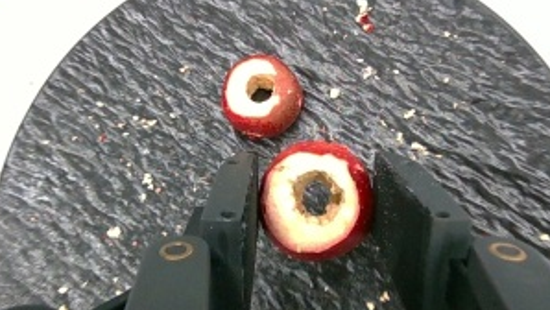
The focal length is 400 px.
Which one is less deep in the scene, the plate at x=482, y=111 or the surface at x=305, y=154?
The surface at x=305, y=154 is nearer the lens.
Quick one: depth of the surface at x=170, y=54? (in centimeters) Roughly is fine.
Maybe 16 cm.
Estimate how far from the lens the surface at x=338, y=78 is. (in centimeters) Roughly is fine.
15 cm or so.
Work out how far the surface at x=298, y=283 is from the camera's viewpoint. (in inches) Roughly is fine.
Close to 6 in.
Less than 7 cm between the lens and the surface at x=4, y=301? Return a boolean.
False
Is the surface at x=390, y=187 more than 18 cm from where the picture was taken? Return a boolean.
False
